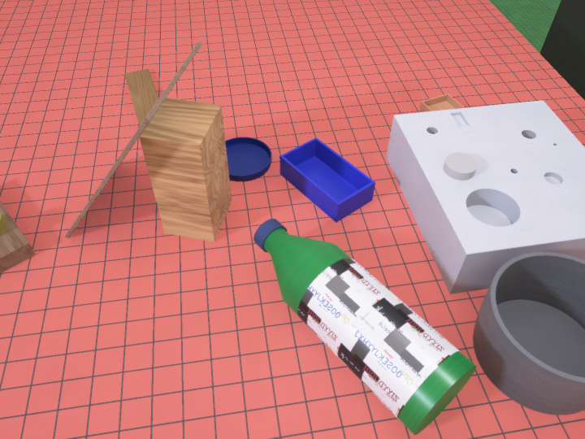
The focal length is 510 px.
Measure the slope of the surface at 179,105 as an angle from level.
0 degrees
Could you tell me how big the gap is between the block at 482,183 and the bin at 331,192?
1.5 inches
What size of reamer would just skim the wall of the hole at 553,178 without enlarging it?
0.7 inches
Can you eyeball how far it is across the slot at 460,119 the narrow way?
0.5 inches
